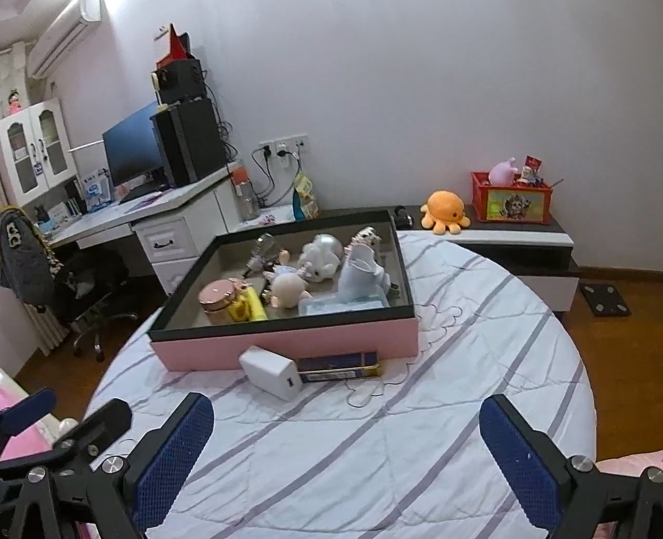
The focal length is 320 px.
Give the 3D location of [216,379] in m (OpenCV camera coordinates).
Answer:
(-0.121, 0.112, 0.304)

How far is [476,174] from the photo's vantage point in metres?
1.296

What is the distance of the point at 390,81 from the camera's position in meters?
1.200

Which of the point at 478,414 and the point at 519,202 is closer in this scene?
the point at 478,414

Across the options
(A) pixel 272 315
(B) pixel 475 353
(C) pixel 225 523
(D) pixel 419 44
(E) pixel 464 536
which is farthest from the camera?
(D) pixel 419 44

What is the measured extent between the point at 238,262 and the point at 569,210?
1.544m

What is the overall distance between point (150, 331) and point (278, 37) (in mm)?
1434

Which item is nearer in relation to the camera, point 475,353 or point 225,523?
point 225,523

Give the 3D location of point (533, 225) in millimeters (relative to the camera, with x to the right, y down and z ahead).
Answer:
(828, -206, 1124)

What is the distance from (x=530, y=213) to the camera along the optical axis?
112.3 cm

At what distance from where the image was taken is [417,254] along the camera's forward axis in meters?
0.441

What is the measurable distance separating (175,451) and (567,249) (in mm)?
1337

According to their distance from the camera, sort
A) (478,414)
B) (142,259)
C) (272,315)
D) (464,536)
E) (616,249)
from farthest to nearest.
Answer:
(142,259) → (616,249) → (272,315) → (478,414) → (464,536)

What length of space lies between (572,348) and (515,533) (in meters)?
0.199

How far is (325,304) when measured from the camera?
32.2 cm

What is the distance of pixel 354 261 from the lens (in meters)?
0.369

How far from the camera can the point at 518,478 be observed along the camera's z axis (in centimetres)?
6.6

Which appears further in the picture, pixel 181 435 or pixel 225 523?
pixel 225 523

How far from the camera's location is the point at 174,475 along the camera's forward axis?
7.0 centimetres

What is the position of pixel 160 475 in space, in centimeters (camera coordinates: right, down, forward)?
(-4.8, 5.4, 6.4)

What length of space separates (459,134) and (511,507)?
55.54 inches

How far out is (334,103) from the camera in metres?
1.302

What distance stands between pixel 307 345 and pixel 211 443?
0.418ft
